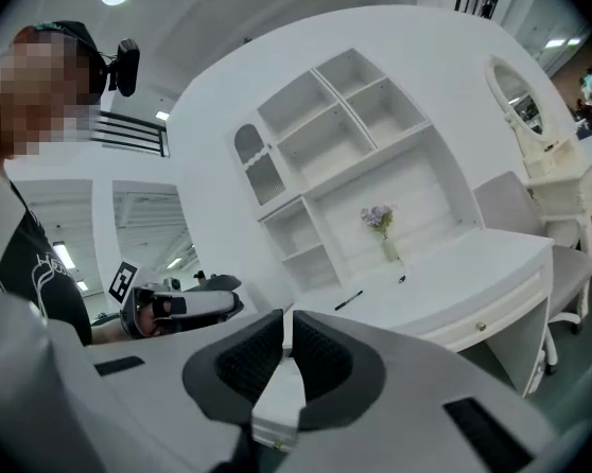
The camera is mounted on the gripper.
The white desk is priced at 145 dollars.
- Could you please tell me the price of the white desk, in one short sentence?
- The white desk is priced at 145 dollars.
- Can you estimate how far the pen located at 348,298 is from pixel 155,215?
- 125.1 in.
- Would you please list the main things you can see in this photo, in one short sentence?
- I can see a white desk with shelves, purple flowers in a vase, a dark pen, an oval mirror, a chair, a gripper and a person.
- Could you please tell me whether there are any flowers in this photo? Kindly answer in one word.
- Yes
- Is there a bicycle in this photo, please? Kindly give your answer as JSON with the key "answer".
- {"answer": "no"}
